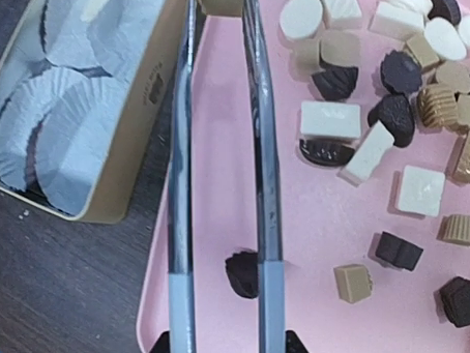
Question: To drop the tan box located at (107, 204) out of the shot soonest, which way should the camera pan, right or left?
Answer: right

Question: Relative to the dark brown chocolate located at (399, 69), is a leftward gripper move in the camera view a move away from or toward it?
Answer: away from

